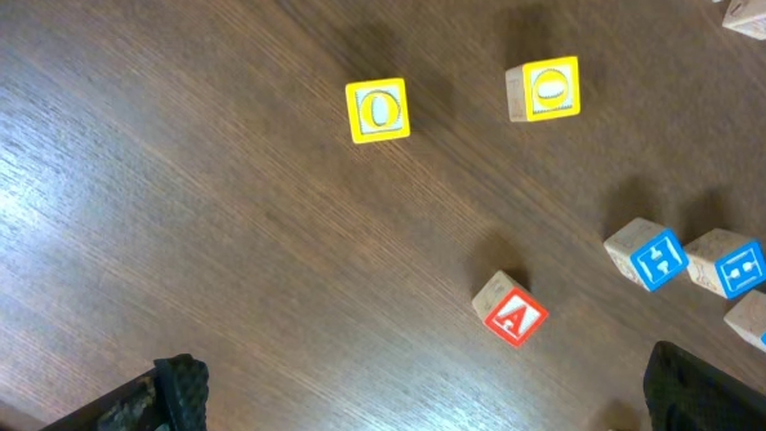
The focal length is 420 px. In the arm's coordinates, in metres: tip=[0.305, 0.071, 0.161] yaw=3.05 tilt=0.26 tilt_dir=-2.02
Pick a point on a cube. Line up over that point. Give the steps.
Cube: at (377, 97)
Spot straight below the gripper: (386, 222)
Gap right in the image ≈ -0.006 m
Gap up in the image ≈ 0.073 m
Image right, in the arm's axes = (cos(yaw), sin(yaw)) = (cos(3.05), sin(3.05)) = (-0.996, 0.091)
Image up, in the arm's axes = (-sin(yaw), cos(yaw)) = (-0.091, -0.996)
Move = gap right * image right + gap up * image up = -0.006 * (-0.996, 0.091) + 0.073 * (-0.091, -0.996) = (-0.001, -0.073) m
Goal = tip + move = (0.305, 0.071) + (-0.001, -0.073) = (0.304, -0.002) m
Distance to move = sqrt((-0.001)^2 + (-0.073)^2) = 0.073 m
Lined up already (within 0.02 m)? 0.073 >= 0.02, so no
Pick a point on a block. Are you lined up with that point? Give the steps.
Block: at (543, 83)
Spot straight below the gripper: (386, 222)
Gap right in the image ≈ 0.082 m
Gap up in the image ≈ 0.082 m
Image right, in the arm's axes = (cos(yaw), sin(yaw)) = (cos(3.05), sin(3.05)) = (-0.996, 0.091)
Image up, in the arm's axes = (-sin(yaw), cos(yaw)) = (-0.091, -0.996)
Move = gap right * image right + gap up * image up = 0.082 * (-0.996, 0.091) + 0.082 * (-0.091, -0.996) = (-0.089, -0.074) m
Goal = tip + move = (0.305, 0.071) + (-0.089, -0.074) = (0.216, -0.003) m
Distance to move = sqrt((-0.089)^2 + (-0.074)^2) = 0.116 m
Lined up (within 0.02 m)? 0.116 >= 0.02, so no
